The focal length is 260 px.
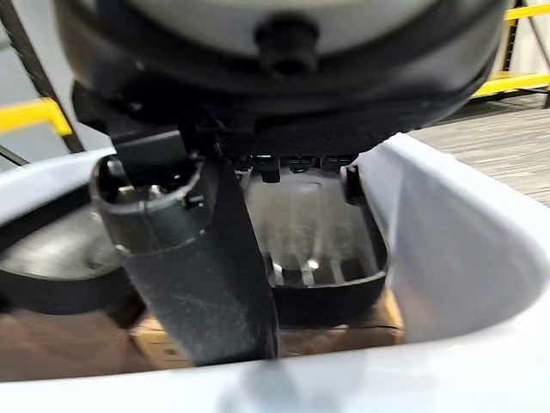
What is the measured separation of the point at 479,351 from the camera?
0.07 metres

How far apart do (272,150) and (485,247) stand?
89 millimetres

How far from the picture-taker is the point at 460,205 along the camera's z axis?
11.0 cm

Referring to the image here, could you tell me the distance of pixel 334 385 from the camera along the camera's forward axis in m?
0.07

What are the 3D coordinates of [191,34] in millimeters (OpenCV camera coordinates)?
(-14, -30, 43)

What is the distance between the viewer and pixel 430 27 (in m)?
0.04

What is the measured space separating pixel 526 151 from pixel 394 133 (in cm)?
140.4

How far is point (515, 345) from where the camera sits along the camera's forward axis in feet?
0.21

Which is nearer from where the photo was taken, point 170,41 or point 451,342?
point 170,41

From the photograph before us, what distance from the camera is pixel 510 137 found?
1.18 m

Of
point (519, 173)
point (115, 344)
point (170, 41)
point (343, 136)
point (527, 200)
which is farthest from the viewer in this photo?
point (519, 173)

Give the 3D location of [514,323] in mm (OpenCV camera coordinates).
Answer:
(66, 30, 70)

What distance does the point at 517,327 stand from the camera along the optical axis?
6.9 cm

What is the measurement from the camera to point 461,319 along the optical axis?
0.11 m

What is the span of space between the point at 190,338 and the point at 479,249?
108 millimetres

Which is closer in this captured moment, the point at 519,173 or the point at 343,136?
the point at 343,136

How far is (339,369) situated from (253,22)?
0.08 m

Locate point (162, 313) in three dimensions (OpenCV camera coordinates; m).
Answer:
(-0.026, 0.023, 0.061)

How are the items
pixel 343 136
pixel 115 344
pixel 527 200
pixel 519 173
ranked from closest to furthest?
pixel 343 136 → pixel 527 200 → pixel 115 344 → pixel 519 173

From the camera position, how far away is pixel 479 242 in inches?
3.92

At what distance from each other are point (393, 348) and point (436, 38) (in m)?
0.07

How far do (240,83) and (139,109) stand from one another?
0.02 meters

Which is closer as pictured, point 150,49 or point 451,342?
point 150,49
